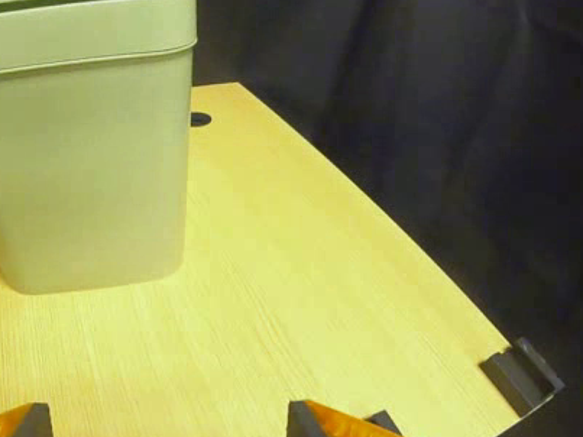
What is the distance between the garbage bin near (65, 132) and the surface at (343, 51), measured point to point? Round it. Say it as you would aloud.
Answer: sixty-six centimetres
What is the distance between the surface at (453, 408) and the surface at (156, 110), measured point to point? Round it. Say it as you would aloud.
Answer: thirty-six centimetres
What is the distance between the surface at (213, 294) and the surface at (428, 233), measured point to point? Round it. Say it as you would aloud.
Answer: fifty-five centimetres
